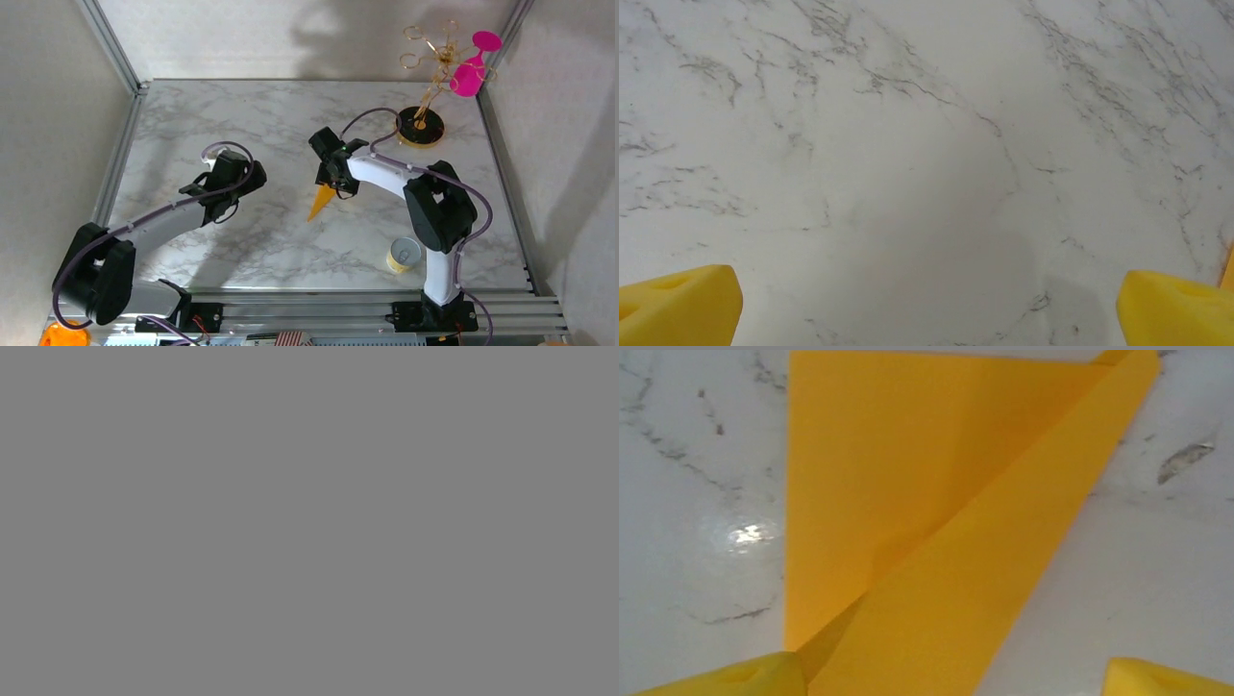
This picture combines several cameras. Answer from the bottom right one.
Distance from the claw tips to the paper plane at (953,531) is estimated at 3.4 cm.
